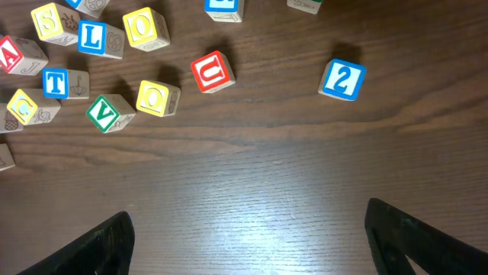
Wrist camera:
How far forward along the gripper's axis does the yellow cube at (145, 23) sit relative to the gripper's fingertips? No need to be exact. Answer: 18 cm
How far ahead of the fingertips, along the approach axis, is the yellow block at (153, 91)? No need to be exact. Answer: 16 cm
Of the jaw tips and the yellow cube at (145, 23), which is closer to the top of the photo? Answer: The yellow cube at (145, 23)
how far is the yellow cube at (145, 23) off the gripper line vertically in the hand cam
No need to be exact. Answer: 7 cm up
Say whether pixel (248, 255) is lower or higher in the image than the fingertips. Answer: Lower
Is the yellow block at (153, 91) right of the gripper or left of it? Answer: Left
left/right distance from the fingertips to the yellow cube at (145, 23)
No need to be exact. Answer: 9 cm to the left
